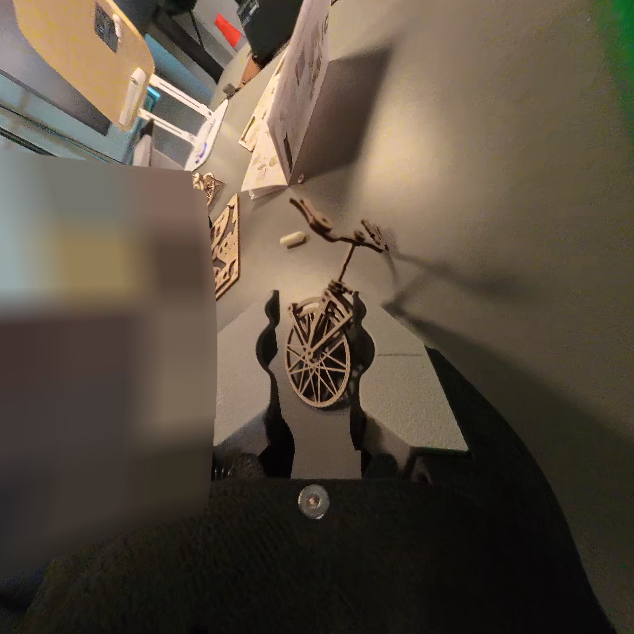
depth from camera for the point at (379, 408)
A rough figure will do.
7cm
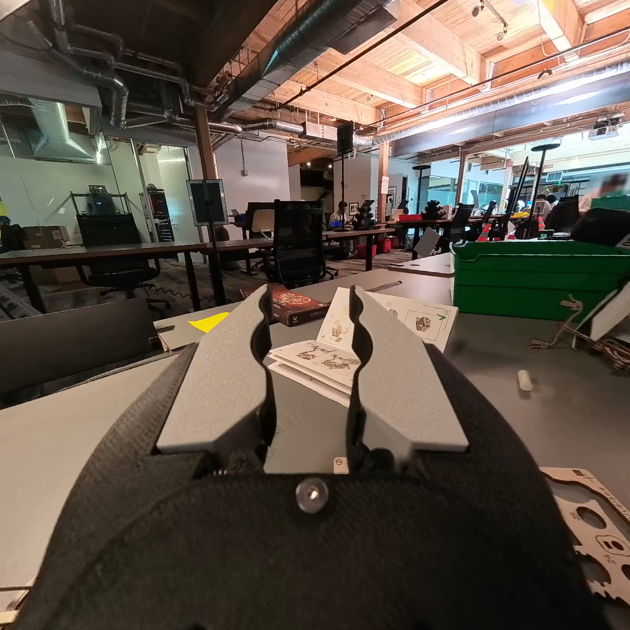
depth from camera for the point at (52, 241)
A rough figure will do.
446cm
